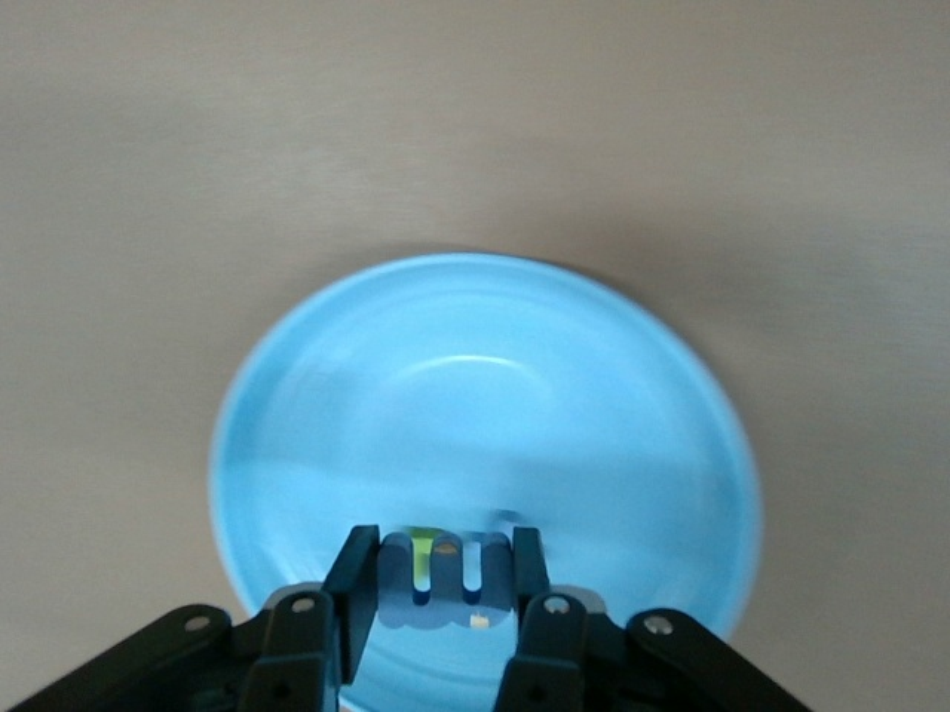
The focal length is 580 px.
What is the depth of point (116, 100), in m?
0.216
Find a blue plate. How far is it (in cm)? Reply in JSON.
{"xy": [443, 392], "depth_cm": 22.1}
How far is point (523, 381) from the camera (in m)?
0.216
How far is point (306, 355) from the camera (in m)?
0.215
